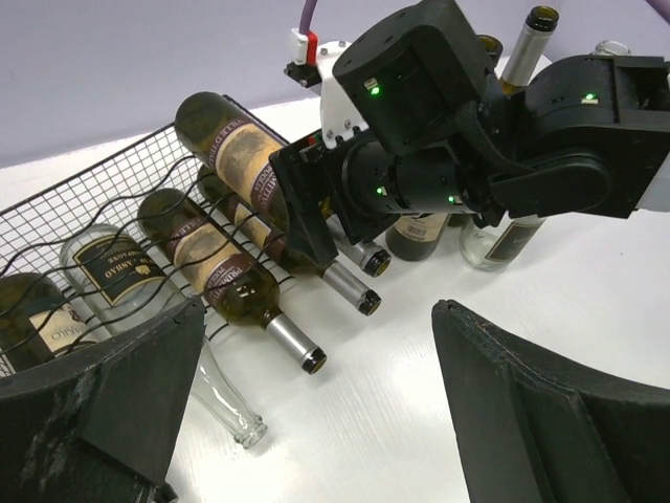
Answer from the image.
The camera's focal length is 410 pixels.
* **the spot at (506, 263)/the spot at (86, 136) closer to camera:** The spot at (506, 263).
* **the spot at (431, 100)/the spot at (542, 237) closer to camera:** The spot at (431, 100).
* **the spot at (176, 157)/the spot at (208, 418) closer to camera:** The spot at (208, 418).
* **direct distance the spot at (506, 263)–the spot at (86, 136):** 66 cm.
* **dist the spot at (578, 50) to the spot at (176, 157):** 82 cm.
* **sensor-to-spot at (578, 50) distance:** 84 cm.
